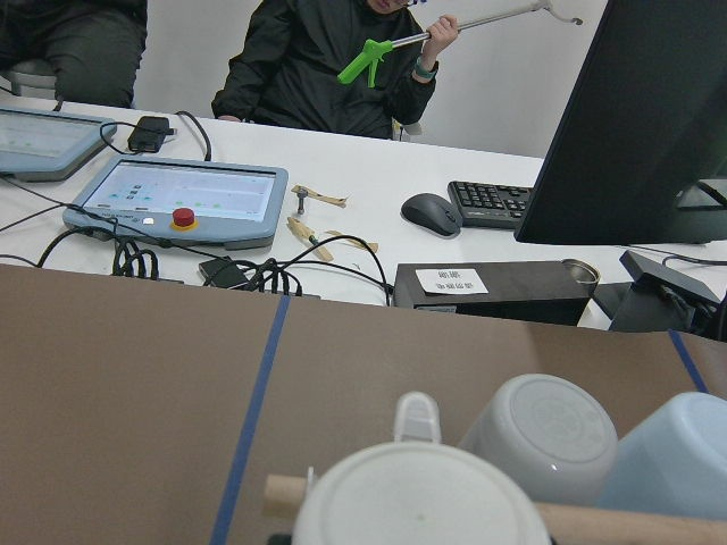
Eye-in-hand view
[request] distance camera the spot at pixel (395, 150)
I need it in cm.
[reply] The spot at pixel (395, 150) appears at a camera distance of 110.4 centimeters.
[request] Find the depth of the spot at pixel (384, 231). I need it in cm.
[reply] The spot at pixel (384, 231) lies at roughly 84.3 centimeters from the camera.
[request] Which is the more distant of the spot at pixel (486, 387) and the spot at pixel (403, 120)?
[reply] Of the spot at pixel (486, 387) and the spot at pixel (403, 120), the camera is farther from the spot at pixel (403, 120).
[request] Out of the spot at pixel (278, 372) and the spot at pixel (516, 491), which one is the farther away?
[reply] Of the spot at pixel (278, 372) and the spot at pixel (516, 491), the one farther from the camera is the spot at pixel (278, 372).
[request] The spot at pixel (322, 237) is less than 40 centimeters from camera, true? True or false?
[reply] false
